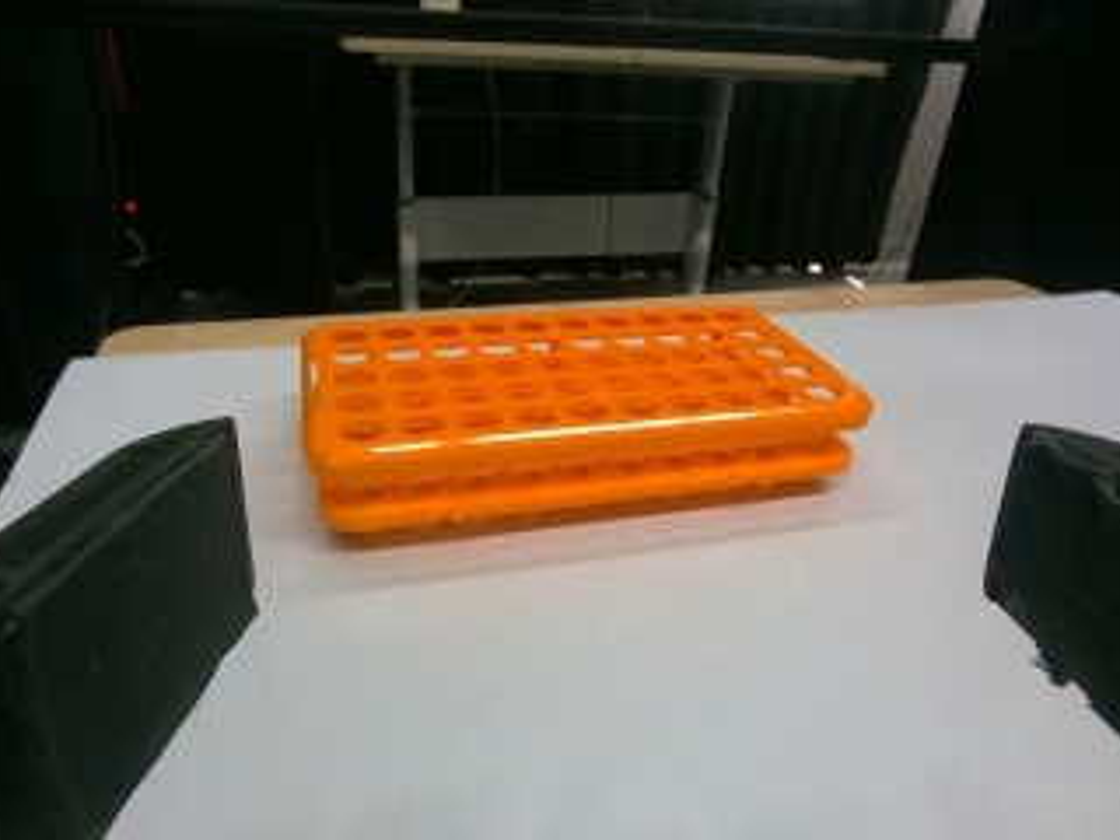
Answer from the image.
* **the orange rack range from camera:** 31.9 centimetres
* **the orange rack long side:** 24.5 centimetres
